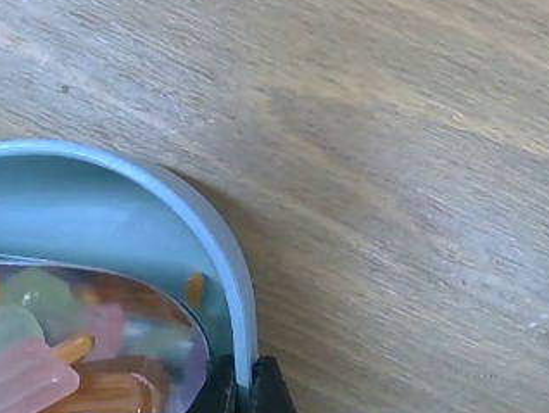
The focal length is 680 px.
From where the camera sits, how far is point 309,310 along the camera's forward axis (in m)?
0.166

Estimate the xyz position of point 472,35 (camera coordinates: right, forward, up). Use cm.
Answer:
(4.6, 16.2, 3.9)

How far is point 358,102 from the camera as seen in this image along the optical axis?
0.164 m

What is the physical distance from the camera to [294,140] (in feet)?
0.542

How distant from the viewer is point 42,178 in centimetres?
14.8

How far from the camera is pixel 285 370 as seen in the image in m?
0.167

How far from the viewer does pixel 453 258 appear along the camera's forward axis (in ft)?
0.538

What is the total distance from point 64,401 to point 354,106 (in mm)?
96

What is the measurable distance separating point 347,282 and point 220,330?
0.113 feet

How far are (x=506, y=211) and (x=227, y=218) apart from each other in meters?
0.067

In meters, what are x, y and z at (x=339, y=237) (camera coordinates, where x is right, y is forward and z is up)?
(0.016, 0.165, -0.008)

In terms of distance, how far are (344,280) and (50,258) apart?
0.070 meters

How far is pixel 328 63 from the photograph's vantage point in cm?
16.4

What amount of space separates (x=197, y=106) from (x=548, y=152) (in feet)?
0.276

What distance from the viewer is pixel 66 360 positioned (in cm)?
14.9

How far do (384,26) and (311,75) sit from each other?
2.0 centimetres

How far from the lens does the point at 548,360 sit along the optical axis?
0.164m

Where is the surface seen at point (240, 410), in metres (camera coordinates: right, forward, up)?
(-0.006, 0.115, -0.035)
